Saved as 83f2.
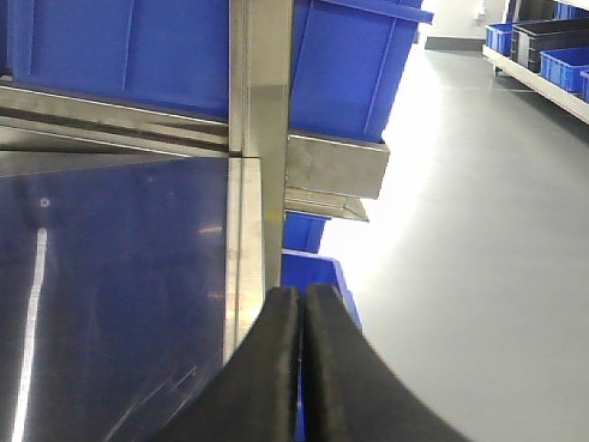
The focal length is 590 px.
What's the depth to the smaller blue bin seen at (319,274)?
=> 123.8 cm
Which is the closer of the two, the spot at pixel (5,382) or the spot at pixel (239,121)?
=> The spot at pixel (5,382)
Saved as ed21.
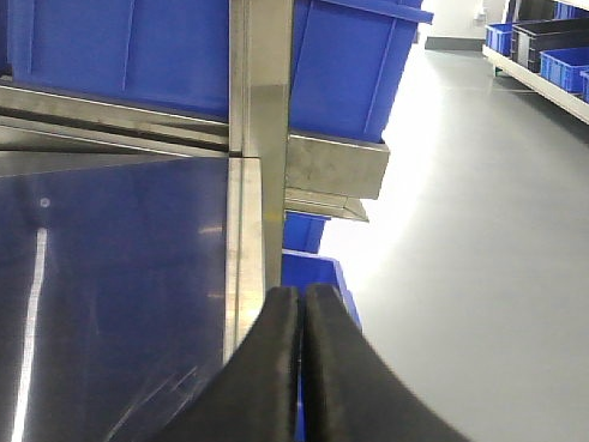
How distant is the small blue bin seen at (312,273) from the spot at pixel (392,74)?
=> 60.0 cm
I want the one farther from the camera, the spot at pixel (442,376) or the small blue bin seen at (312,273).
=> The spot at pixel (442,376)
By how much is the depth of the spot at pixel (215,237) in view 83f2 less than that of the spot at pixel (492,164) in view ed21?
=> 240.2 cm
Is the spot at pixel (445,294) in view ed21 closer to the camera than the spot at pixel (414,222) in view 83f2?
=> Yes
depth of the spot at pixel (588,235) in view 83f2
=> 227.9 cm
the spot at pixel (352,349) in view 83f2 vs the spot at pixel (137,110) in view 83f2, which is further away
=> The spot at pixel (137,110) in view 83f2
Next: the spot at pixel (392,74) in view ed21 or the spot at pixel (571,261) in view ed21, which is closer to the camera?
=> The spot at pixel (392,74) in view ed21
